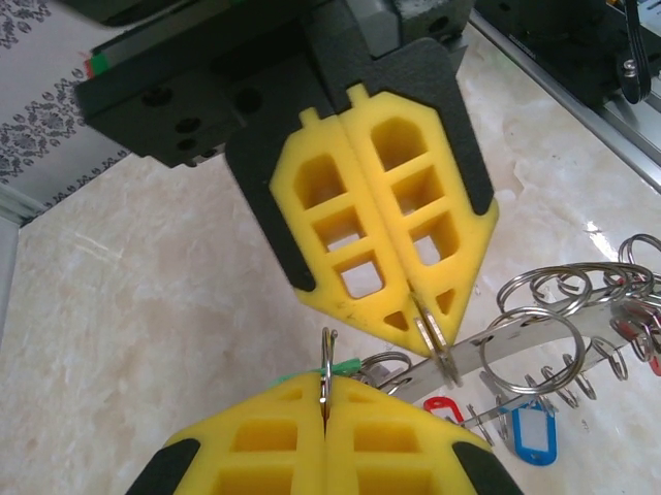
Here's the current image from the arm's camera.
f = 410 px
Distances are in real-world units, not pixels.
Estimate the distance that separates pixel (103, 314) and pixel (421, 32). 48.2 centimeters
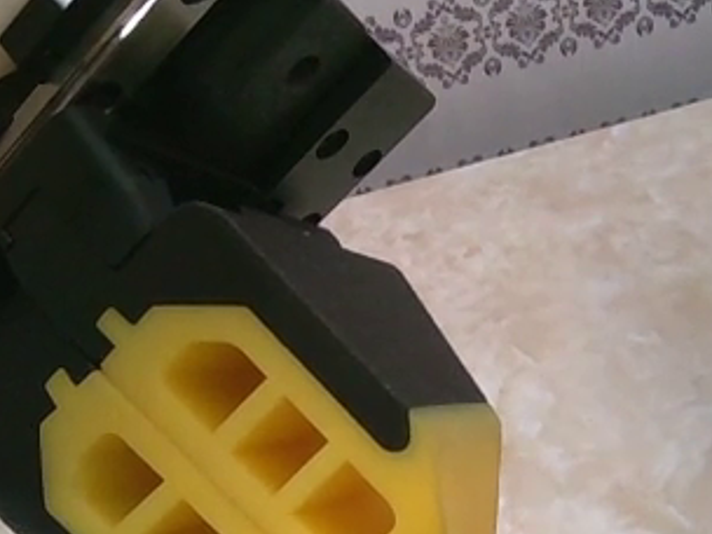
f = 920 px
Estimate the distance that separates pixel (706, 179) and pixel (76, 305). 54.9 centimeters
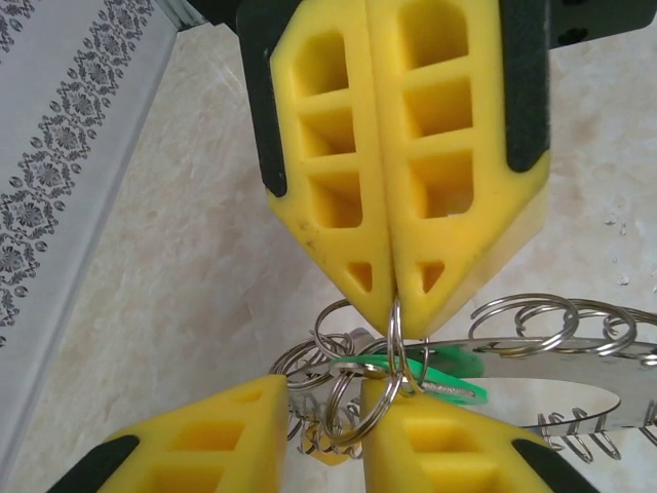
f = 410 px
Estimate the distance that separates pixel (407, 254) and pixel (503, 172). 2.0 centimeters
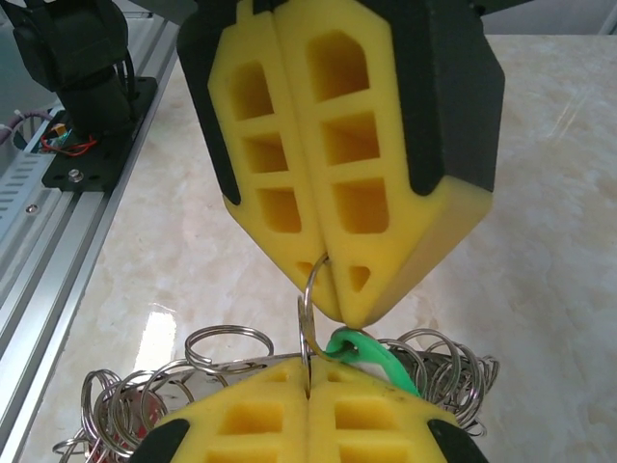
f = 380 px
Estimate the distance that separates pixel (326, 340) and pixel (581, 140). 39.3 centimeters
